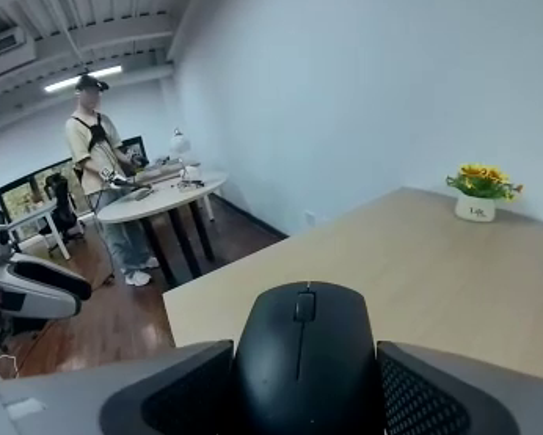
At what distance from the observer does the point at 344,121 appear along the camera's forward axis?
117.0 centimetres

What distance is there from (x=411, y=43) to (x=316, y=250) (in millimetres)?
879

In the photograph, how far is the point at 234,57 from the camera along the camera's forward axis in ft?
6.612

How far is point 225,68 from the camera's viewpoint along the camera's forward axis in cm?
224.9

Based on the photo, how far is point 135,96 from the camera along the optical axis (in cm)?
484.8

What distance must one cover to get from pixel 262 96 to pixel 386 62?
1.150m

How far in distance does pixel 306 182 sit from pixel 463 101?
3.705ft

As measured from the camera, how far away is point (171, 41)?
3.752 m

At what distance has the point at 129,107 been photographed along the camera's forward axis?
4868 mm

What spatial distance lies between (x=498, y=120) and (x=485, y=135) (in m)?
0.070

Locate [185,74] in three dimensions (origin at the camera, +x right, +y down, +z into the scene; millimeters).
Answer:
(-1444, -2324, 3554)

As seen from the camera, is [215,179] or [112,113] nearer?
[215,179]

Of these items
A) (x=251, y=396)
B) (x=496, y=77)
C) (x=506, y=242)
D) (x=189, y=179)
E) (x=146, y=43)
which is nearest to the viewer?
(x=251, y=396)

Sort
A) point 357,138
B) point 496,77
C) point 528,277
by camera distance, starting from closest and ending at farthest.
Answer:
point 528,277
point 496,77
point 357,138

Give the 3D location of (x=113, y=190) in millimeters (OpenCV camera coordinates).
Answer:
(-1308, -228, 1826)

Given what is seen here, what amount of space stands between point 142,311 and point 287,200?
1.490 m

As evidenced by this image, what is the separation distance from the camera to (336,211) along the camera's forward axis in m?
1.463

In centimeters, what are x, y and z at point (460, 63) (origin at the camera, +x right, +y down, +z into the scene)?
(62.1, -54.6, 57.7)

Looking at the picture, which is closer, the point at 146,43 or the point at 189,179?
the point at 189,179

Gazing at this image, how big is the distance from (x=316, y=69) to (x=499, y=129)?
100.3 cm

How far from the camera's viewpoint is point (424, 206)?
739mm

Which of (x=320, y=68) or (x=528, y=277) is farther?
(x=320, y=68)

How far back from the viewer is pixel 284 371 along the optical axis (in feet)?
0.280
